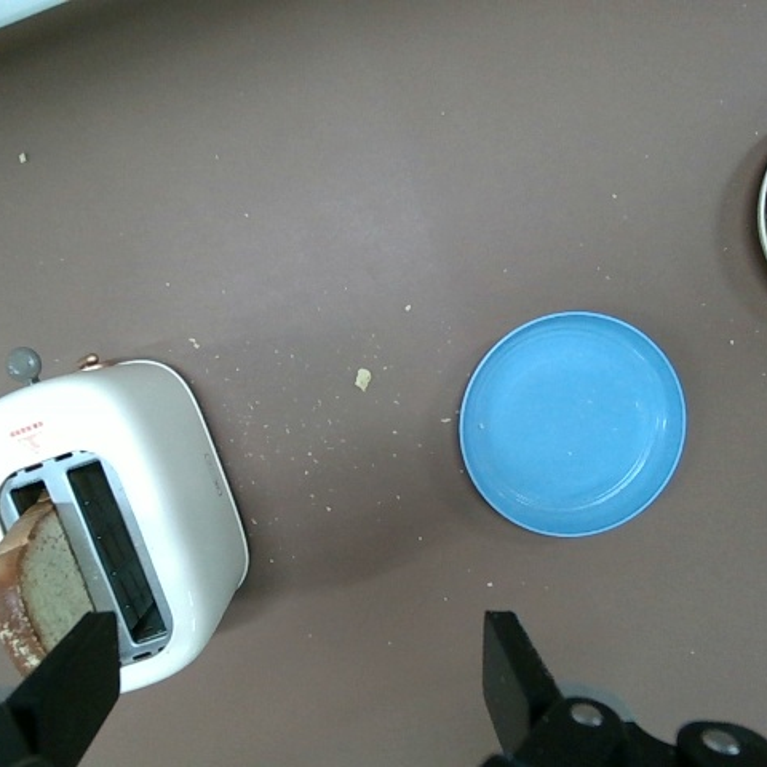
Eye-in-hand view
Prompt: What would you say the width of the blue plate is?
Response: 19.5 cm

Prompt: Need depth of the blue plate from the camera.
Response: 55.5 cm

